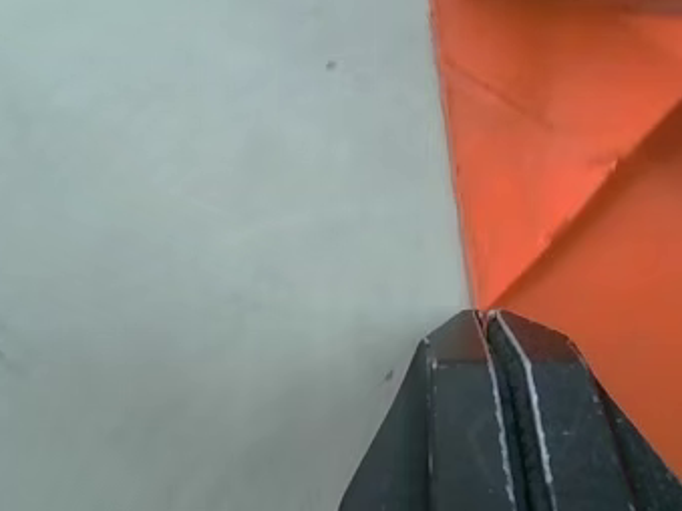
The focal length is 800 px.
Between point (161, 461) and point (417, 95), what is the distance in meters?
0.07

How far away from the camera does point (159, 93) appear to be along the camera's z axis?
0.13 meters

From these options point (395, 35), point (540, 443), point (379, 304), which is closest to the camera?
point (540, 443)

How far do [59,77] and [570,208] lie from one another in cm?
7.9

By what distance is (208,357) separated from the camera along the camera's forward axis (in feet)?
0.33

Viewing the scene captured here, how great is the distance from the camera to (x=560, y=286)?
0.349ft

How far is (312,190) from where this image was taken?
118 millimetres

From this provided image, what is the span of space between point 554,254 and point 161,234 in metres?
0.05

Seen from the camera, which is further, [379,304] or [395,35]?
[395,35]

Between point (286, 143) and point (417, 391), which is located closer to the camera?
point (417, 391)

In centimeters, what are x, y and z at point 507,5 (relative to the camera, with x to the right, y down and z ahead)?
(2.9, -4.4, 13.9)

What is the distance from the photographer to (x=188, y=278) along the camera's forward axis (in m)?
0.11

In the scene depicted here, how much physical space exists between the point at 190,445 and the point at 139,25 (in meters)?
0.07

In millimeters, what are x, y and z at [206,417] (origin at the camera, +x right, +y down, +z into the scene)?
(-16, 19, 96)

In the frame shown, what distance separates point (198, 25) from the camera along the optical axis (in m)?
0.14

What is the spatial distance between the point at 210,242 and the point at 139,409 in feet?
0.08

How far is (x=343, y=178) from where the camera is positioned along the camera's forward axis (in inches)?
4.71

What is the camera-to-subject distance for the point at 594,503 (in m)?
0.06

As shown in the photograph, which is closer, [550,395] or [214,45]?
[550,395]

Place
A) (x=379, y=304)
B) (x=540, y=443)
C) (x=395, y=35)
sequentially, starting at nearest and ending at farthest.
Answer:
(x=540, y=443), (x=379, y=304), (x=395, y=35)

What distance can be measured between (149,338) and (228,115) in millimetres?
40

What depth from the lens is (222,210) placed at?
11.4cm

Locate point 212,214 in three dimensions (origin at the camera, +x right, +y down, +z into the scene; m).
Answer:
(-0.018, -0.006, 0.114)
